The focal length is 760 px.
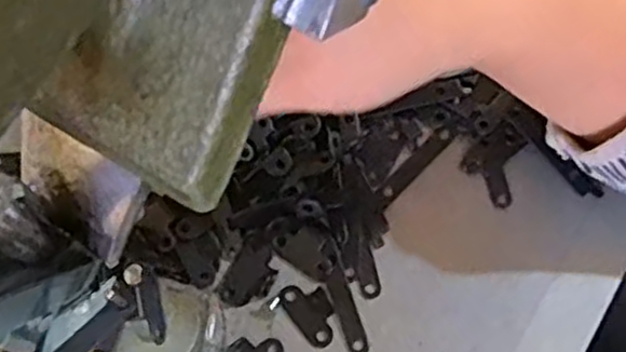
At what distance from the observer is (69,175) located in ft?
0.631

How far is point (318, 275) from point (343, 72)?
3.80 inches

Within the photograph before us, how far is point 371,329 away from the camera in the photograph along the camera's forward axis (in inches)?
12.28

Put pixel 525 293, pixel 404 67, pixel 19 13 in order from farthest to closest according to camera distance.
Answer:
pixel 525 293 > pixel 404 67 > pixel 19 13

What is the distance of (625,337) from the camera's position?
46.0 cm

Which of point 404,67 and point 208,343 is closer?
point 404,67

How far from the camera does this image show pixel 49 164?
19.3 centimetres

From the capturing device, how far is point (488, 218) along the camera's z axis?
12.89 inches

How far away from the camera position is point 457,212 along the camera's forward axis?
328 mm

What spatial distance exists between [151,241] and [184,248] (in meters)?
0.014

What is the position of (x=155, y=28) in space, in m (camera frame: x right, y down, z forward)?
(-0.029, -0.028, 0.143)

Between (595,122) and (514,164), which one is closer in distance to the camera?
(595,122)

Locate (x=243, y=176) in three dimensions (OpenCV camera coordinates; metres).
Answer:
(-0.030, 0.000, 0.328)

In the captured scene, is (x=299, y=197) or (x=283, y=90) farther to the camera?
(x=299, y=197)

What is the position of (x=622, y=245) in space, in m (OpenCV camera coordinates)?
(0.128, 0.029, 0.317)

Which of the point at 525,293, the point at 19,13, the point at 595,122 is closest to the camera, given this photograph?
the point at 19,13

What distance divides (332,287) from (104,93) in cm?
17.8

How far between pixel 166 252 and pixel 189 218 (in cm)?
1.8

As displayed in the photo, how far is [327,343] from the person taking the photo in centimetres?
31.1

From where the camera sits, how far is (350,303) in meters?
0.315

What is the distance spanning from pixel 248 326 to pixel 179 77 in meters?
0.185

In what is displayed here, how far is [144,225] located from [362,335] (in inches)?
4.01

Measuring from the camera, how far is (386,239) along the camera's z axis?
1.059 ft
